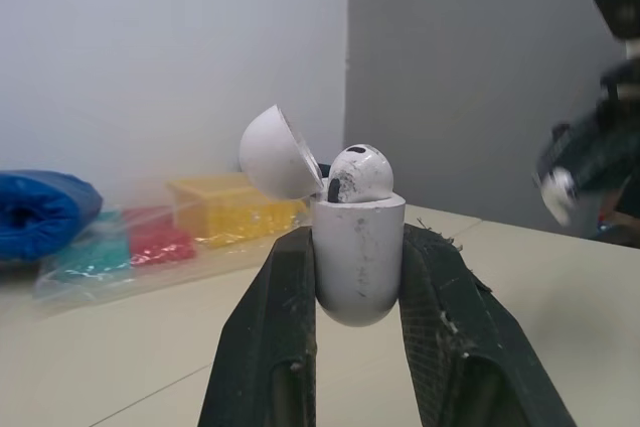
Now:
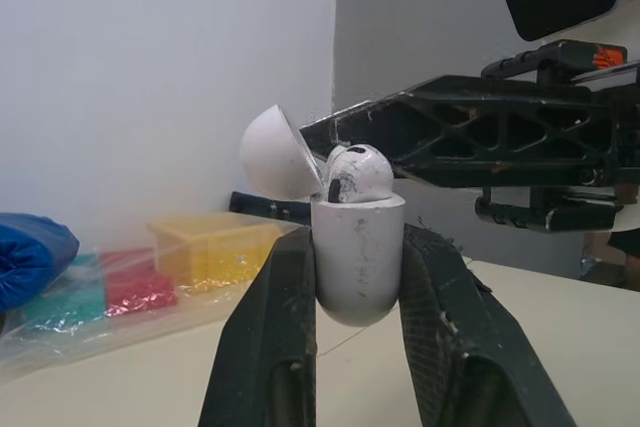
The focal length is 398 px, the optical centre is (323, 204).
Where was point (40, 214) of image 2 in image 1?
[66, 171]
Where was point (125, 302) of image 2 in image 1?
[147, 252]
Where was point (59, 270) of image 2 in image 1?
[86, 222]
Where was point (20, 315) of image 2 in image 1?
[53, 261]
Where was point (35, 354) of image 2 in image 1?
[69, 296]
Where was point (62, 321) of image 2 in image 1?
[91, 267]
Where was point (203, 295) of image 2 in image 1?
[219, 247]
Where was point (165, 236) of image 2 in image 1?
[182, 193]
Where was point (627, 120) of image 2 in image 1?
moved
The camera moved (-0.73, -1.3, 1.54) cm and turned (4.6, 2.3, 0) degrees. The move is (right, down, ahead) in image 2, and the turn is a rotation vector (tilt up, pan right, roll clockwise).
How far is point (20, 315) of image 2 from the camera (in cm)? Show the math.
In image 1: (53, 261)
Lens distortion: small
With the camera's turn undone = (53, 261) rotated by (-4.6, -2.3, 0) degrees = (25, 296)
Parallax in y = 296 − 315 = -19 px
Pixels from centre = 296 − 204 = 92 px
Depth = (focal length × move down − pixels from centre × move ahead) / parallax = (398 × (-1.3) − 92 × 1.54) / (-19) = (-517.4 − 141.68) / (-19) = -659.08 / (-19) = 34.7 cm
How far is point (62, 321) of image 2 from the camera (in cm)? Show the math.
In image 1: (91, 267)
Lens distortion: small
With the camera's turn undone = (91, 267) rotated by (-4.6, -2.3, 0) degrees = (65, 302)
Parallax in y = 302 − 321 = -19 px
Pixels from centre = 302 − 204 = 98 px
Depth = (focal length × move down − pixels from centre × move ahead) / parallax = (398 × (-1.3) − 98 × 1.54) / (-19) = (-517.4 − 150.92) / (-19) = -668.32 / (-19) = 35.2 cm
